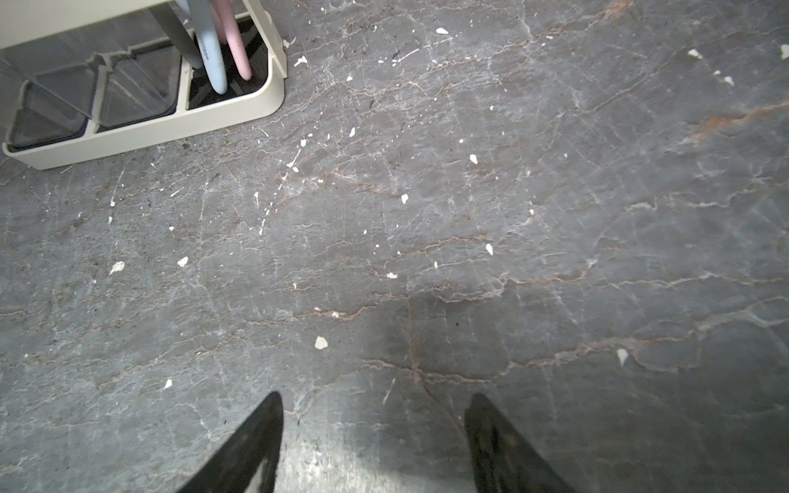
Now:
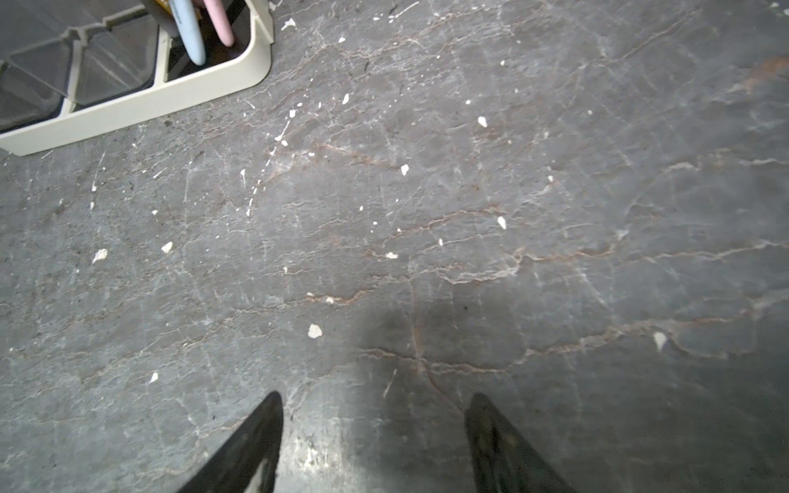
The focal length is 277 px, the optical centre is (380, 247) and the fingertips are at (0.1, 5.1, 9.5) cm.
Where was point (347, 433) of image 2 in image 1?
[349, 437]
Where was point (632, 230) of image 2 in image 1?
[600, 259]
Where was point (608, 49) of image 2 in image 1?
[581, 101]
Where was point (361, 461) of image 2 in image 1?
[361, 462]
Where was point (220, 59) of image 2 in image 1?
[238, 90]
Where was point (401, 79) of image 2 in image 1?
[402, 117]
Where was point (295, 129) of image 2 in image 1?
[305, 157]
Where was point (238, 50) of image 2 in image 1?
[255, 84]
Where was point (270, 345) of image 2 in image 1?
[279, 355]
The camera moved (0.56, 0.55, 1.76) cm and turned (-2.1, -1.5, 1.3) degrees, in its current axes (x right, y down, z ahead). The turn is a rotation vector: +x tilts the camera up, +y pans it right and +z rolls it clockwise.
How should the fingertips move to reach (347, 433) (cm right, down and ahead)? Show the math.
In image 1: (349, 437)
Lens distortion: small
Without the rotation = (349, 437) rotated by (2.1, 1.5, -1.3) degrees = (361, 423)
Disparity in x = 361 - 347 = 14 px
Pixels from centre = 361 - 380 = -19 px
Depth = (focal length × move right - pixels from centre × move ahead) / disparity = (277 × 0.56 - (-19) × 1.76) / 14 = (155.12 - (-33.44)) / 14 = 188.56 / 14 = 13.5 cm
Right of the camera ≈ -1.6 cm
Down from the camera ≈ 8.5 cm
Offset = (right, down, depth) - fingertips = (-1.6, 8.5, 13.5) - (0.1, 5.1, 9.5) = (-1.7, 3.4, 4.0) cm
Would closing now pinch that exact spot? no
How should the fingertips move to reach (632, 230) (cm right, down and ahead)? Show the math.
In image 1: (600, 259)
Lens distortion: small
Without the rotation = (600, 259) rotated by (2.1, 1.5, -1.3) degrees = (612, 244)
Disparity in x = 612 - 632 = -20 px
Pixels from centre = 612 - 380 = 232 px
Depth = (focal length × move right - pixels from centre × move ahead) / disparity = (277 × 0.56 - 232 × 1.76) / (-20) = (155.12 - 408.32) / (-20) = -253.2 / (-20) = 12.7 cm
Right of the camera ≈ 11.7 cm
Down from the camera ≈ -0.7 cm
Offset = (right, down, depth) - fingertips = (11.7, -0.7, 12.7) - (0.1, 5.1, 9.5) = (11.6, -5.8, 3.2) cm
Would closing now pinch that exact spot? no
